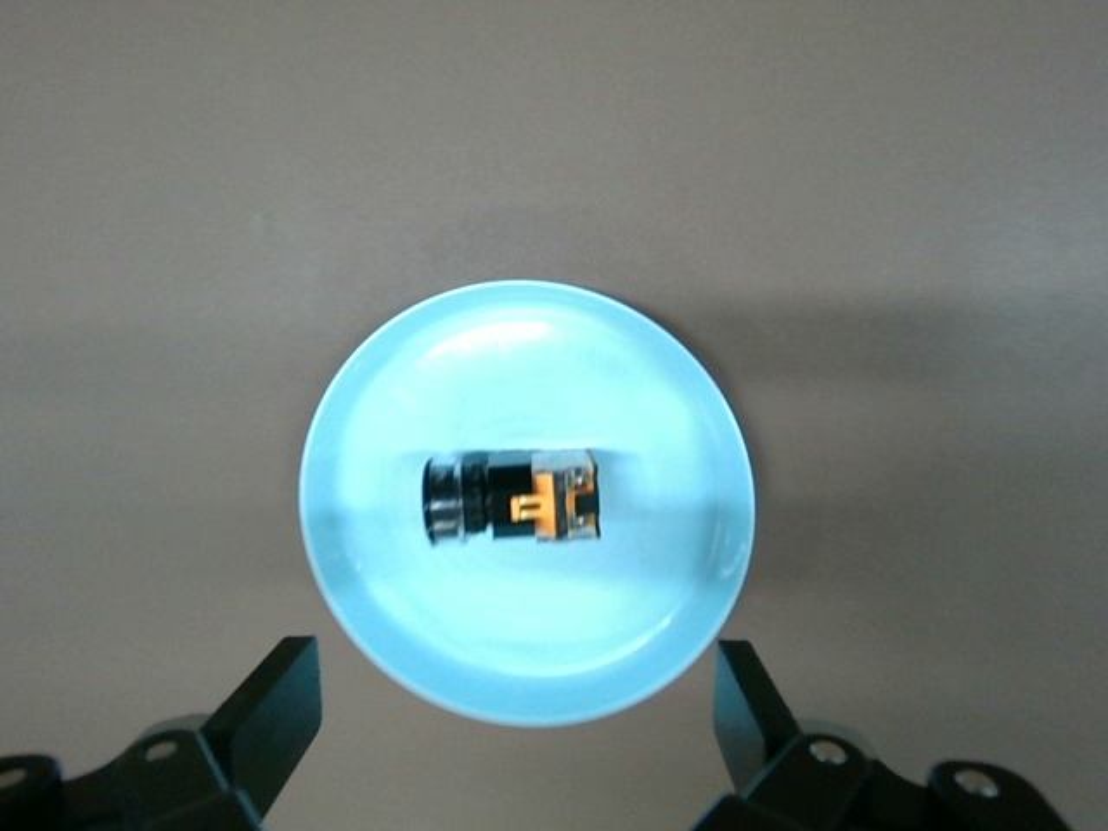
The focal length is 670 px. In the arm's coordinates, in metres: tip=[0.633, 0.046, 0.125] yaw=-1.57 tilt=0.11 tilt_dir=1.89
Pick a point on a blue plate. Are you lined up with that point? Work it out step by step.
Blue plate: pixel (521, 631)
Going straight down, the gripper lands at: (564, 535)
Gap right in the picture ≈ -0.019 m
Gap up in the picture ≈ -0.044 m
Picture right, in the arm's axes = (cos(yaw), sin(yaw)) = (cos(-1.57), sin(-1.57)) = (0.001, -1.000)
Picture up, in the arm's axes = (-sin(yaw), cos(yaw)) = (1.000, 0.001)
Move = gap right × picture right + gap up × picture up = -0.019 × (0.001, -1.000) + (-0.044) × (1.000, 0.001) = (-0.044, 0.019) m
Goal = tip + move = (0.633, 0.046) + (-0.044, 0.019) = (0.589, 0.065) m
Length of the move = √((-0.044)² + 0.019²) = 0.048 m
Lined up (within 0.02 m)? 0.048 ≥ 0.02, so no
